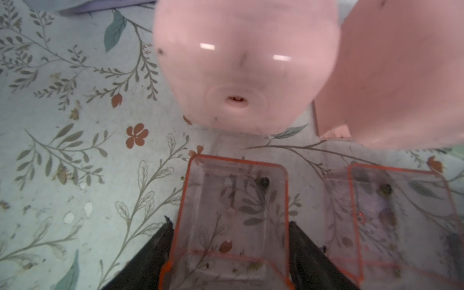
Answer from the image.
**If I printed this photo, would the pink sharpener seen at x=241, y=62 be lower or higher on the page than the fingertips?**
higher

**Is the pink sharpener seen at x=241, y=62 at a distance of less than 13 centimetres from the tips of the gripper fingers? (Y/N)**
Y

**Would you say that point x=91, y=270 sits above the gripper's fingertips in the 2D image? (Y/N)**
N

